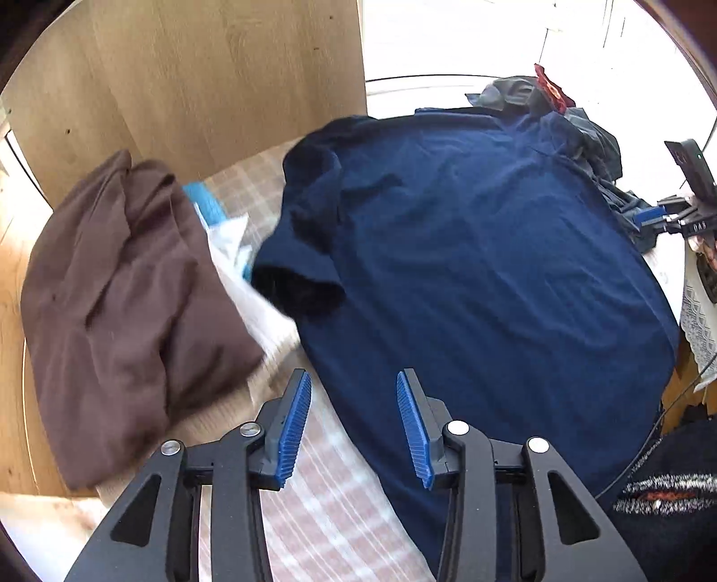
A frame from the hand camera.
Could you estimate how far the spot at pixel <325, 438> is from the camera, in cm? 20.2
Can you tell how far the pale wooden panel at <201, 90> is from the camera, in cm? 24.0
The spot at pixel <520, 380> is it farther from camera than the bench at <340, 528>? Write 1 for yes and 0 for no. 1
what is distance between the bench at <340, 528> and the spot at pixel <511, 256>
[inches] 12.5
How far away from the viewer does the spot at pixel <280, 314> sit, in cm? 20.6
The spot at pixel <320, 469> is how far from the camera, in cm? 19.0
